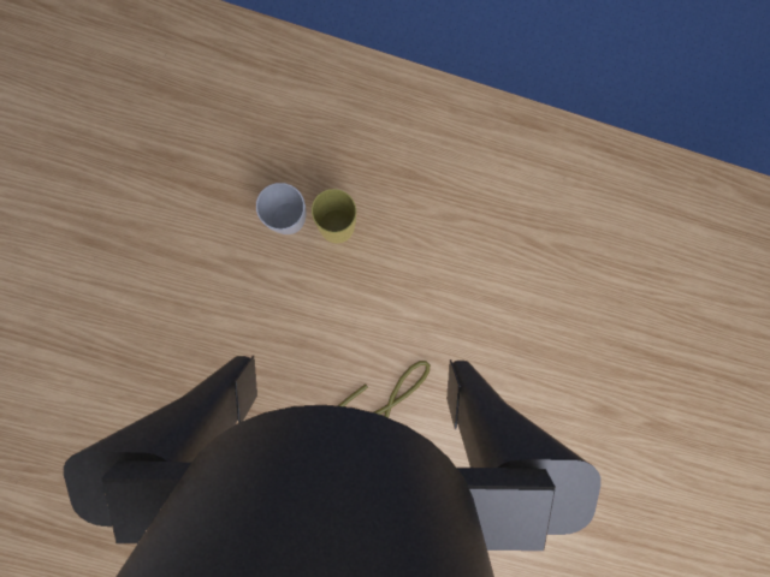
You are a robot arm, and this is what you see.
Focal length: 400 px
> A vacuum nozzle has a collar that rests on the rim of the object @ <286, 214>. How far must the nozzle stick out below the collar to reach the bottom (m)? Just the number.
0.058
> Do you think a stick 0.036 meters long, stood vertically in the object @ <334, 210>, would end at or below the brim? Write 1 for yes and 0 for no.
1
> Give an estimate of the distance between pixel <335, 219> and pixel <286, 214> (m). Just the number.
0.065
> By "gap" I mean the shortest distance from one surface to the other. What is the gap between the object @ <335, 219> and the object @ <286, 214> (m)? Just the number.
0.011
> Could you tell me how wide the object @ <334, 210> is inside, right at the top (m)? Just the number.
0.050
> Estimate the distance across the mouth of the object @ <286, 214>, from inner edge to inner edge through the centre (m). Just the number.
0.055
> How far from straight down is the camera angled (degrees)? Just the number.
6
